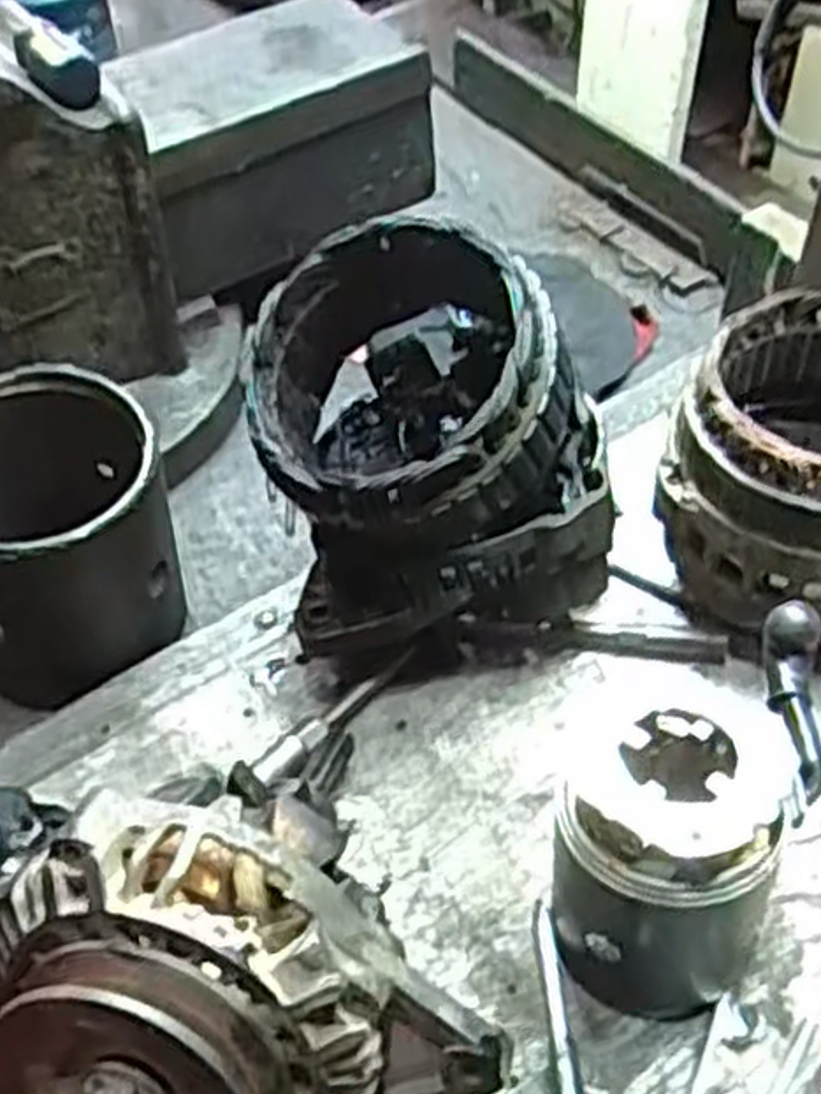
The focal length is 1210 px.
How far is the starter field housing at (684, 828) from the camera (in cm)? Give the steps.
Edges: (669, 680), (669, 1020)
Real span ~ 12.2 cm
Span in pixels = 1020 - 680 = 340 px
Distance from the camera = focal length * real span / span in pixels = 1210 * 12.2 / 340 = 43.4 cm
